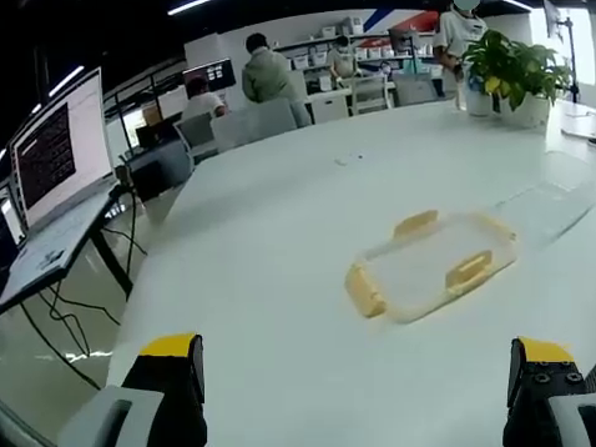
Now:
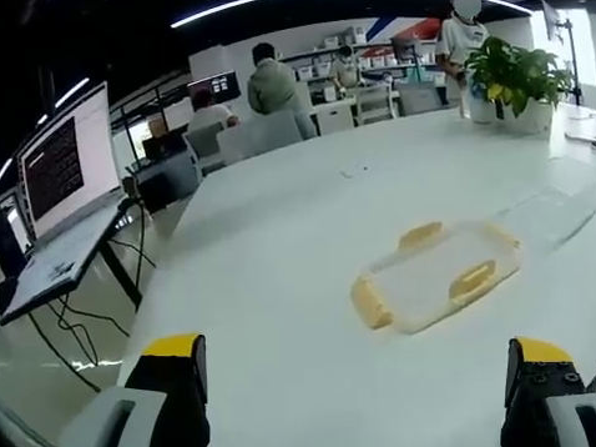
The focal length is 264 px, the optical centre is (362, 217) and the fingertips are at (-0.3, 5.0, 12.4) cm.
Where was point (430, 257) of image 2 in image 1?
[426, 246]
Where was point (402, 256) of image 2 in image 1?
[397, 244]
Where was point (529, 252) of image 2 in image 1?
[525, 245]
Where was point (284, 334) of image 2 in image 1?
[278, 322]
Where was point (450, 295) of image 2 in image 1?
[447, 284]
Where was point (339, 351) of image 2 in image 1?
[333, 340]
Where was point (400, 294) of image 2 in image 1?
[395, 282]
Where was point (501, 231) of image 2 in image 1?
[498, 223]
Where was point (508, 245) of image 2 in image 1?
[504, 237]
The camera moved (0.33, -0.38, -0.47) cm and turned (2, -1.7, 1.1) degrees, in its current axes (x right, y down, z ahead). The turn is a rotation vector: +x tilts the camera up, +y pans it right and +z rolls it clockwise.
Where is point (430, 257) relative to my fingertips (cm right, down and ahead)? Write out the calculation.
In image 1: (426, 246)
Lens distortion: small
Corrected for the turn = (426, 246) rotated by (-2, 1.7, -1.1) degrees = (435, 254)
Parallax in x = 435 − 430 = 5 px, too small to triangulate
Depth ≈ 30.6 cm
Right of the camera ≈ 8.1 cm
Down from the camera ≈ 4.8 cm
Offset = (right, down, depth) − fingertips = (8.1, 4.8, 30.6) − (-0.3, 5.0, 12.4) = (8.4, -0.2, 18.2) cm
Would the fingertips close on that exact spot? no
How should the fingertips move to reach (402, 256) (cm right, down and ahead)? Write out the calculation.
In image 1: (397, 244)
Lens distortion: small
Corrected for the turn = (397, 244) rotated by (-2, 1.7, -1.1) degrees = (406, 253)
Parallax in x = 406 − 402 = 4 px, too small to triangulate
Depth ≈ 31.7 cm
Right of the camera = (x − centre x) × depth ÷ focal length = (402 − 362) × 31.7 ÷ 264 = 4.8 cm
Down from the camera = (y − centre y) × depth ÷ focal length = (256 − 217) × 31.7 ÷ 264 = 4.7 cm
Offset = (right, down, depth) − fingertips = (4.8, 4.7, 31.7) − (-0.3, 5.0, 12.4) = (5.1, -0.3, 19.3) cm
Would the fingertips close on that exact spot? no
